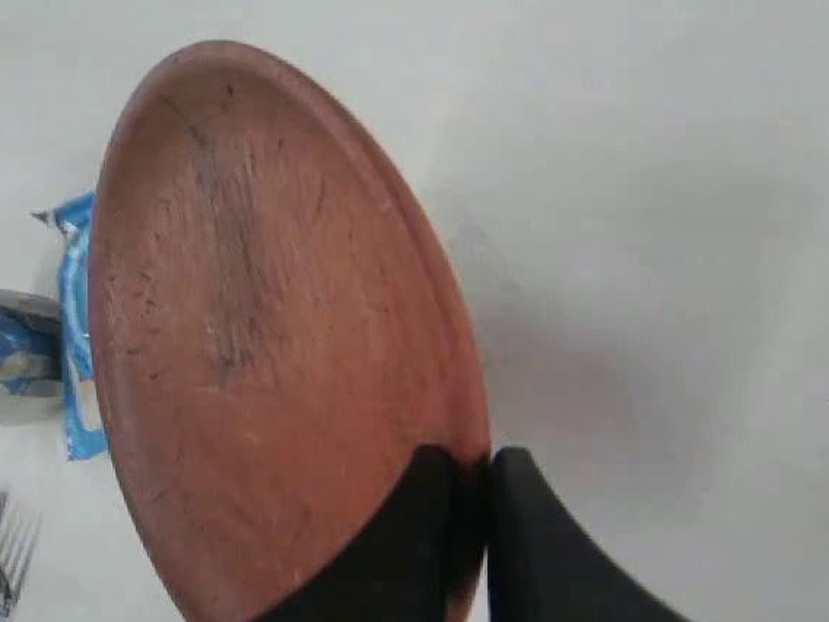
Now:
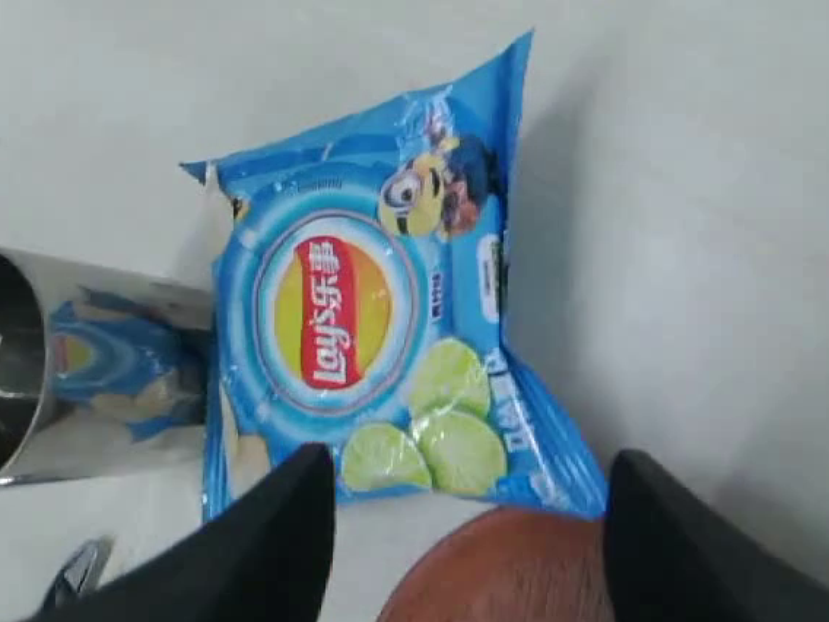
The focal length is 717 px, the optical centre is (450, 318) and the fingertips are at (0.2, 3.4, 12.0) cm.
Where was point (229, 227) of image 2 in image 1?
[64, 248]
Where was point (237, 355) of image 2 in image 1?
[73, 328]
